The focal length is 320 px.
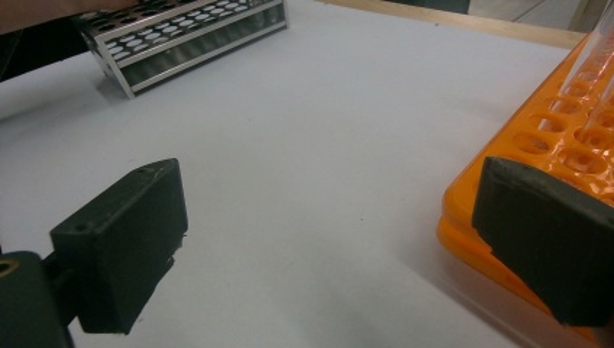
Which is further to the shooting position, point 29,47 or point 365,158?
point 29,47

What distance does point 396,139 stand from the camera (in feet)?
0.843

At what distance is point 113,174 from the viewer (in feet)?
0.891

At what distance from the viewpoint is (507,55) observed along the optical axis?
329mm

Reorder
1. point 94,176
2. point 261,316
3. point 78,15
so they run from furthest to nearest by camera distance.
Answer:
point 78,15 > point 94,176 > point 261,316

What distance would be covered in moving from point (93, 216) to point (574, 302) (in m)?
0.100

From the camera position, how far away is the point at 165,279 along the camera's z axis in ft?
0.633

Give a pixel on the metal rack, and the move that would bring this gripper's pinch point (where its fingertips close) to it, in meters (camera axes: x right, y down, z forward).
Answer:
[180, 36], offset (-0.157, -0.167, 0.255)

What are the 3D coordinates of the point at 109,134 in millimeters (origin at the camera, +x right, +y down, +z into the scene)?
(-201, -40, 319)

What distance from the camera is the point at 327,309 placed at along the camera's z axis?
16.7 cm

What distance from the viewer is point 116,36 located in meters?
0.328

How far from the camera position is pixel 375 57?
0.363m

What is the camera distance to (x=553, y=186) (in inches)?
2.75

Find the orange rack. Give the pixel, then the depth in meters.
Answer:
[572,123], 0.174 meters

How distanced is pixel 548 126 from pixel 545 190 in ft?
0.464

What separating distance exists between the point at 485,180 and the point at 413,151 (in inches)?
6.58

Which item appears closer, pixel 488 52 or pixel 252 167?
pixel 252 167

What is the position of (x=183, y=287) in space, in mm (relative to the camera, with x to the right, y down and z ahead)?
(-74, 68, 187)

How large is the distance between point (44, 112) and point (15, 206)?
16.5 centimetres
